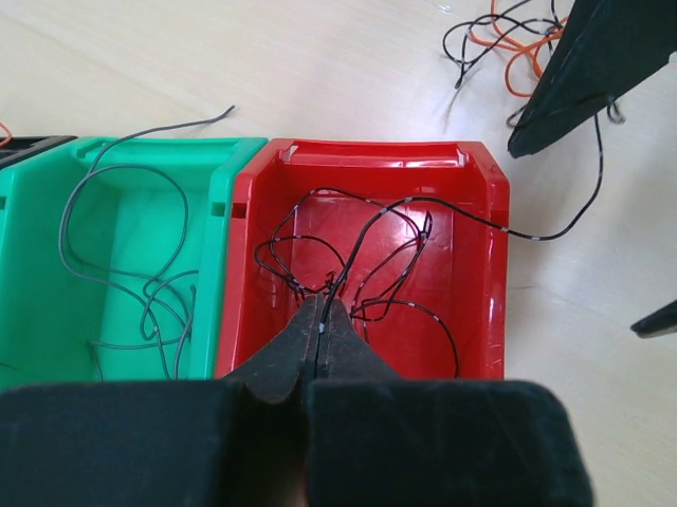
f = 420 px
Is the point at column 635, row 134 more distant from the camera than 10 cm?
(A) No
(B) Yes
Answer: B
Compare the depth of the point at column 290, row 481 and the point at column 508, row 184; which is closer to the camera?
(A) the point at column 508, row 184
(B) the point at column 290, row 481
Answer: B
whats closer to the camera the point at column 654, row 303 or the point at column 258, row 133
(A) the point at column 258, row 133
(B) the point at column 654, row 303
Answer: B
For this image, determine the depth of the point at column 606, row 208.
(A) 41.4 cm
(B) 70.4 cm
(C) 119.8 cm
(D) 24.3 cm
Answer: D
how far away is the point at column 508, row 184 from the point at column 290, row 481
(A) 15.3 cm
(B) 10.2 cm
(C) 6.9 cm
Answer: A
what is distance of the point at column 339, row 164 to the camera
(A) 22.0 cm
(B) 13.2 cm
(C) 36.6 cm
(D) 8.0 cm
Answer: A
